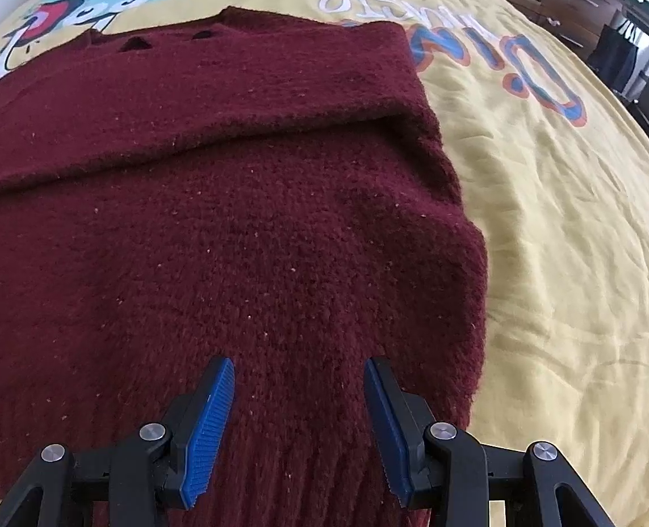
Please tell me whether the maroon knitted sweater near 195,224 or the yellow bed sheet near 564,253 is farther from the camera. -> The yellow bed sheet
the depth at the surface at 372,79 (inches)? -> 8.7 in
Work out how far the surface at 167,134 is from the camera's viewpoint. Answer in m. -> 0.197 m
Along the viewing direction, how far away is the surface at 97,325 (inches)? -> 5.8 in
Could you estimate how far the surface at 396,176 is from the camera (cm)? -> 20.9 cm
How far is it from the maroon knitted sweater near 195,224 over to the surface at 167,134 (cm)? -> 7.2 cm
